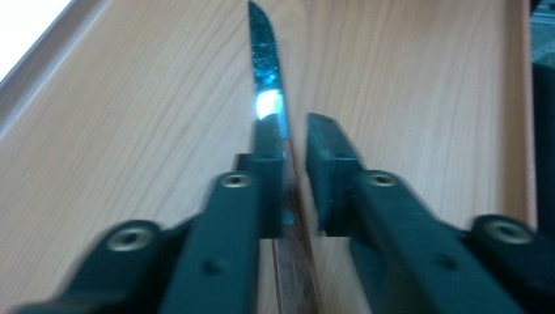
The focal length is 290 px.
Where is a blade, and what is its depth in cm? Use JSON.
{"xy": [270, 101], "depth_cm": 13.8}
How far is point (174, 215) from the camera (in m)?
0.13
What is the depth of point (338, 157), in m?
0.08
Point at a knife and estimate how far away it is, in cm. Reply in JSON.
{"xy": [293, 258], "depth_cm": 9.2}
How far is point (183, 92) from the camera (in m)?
0.16
